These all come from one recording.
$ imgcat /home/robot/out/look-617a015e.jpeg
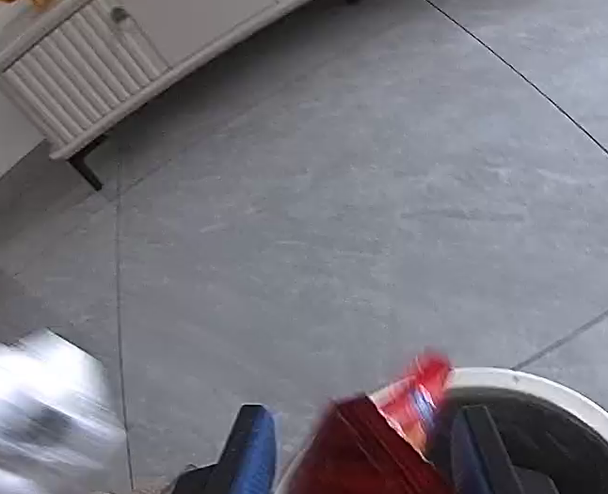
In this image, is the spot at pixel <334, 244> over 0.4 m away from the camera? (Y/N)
Y
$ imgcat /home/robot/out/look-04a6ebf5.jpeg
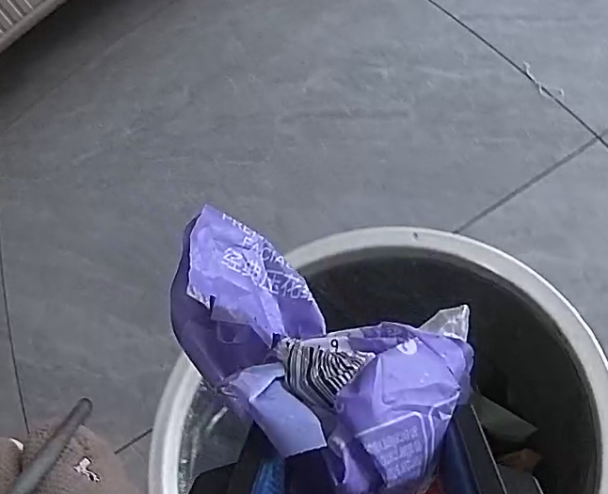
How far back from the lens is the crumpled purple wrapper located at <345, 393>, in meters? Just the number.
0.108
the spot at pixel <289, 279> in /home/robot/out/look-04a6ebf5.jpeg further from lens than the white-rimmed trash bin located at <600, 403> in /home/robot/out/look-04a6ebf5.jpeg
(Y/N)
N
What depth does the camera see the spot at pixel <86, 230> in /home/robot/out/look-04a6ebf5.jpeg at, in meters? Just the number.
0.814
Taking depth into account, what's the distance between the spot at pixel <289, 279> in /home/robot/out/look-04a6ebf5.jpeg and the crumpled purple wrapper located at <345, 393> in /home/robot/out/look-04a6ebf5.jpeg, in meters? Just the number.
0.052
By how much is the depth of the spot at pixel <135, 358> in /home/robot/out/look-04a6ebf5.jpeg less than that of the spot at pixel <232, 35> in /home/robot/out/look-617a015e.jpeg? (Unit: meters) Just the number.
0.476
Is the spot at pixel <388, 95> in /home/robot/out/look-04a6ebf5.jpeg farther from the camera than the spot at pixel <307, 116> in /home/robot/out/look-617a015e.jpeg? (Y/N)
N
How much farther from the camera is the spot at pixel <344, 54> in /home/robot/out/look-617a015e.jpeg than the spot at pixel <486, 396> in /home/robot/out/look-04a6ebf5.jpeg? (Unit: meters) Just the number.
0.753
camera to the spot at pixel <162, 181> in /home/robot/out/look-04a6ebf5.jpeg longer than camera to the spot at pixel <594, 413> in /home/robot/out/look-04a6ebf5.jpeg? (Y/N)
Y
